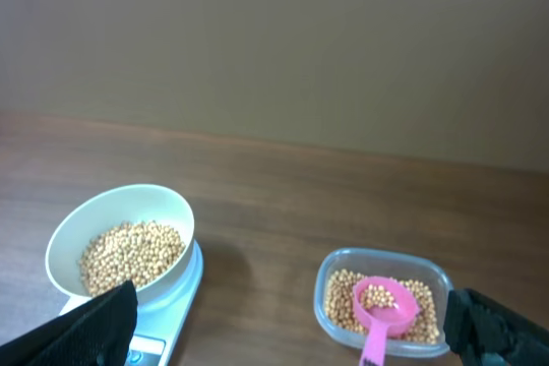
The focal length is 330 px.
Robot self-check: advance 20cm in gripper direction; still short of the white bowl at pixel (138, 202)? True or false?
True.
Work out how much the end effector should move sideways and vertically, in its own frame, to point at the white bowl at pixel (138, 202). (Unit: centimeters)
23cm to the left, 15cm down.
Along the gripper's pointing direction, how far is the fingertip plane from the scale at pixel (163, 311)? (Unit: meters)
0.23m.
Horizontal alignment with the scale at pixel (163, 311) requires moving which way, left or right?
Left.
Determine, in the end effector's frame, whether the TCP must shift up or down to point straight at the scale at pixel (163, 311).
Down.
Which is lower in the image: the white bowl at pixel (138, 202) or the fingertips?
The fingertips.
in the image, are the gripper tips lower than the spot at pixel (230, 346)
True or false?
False.
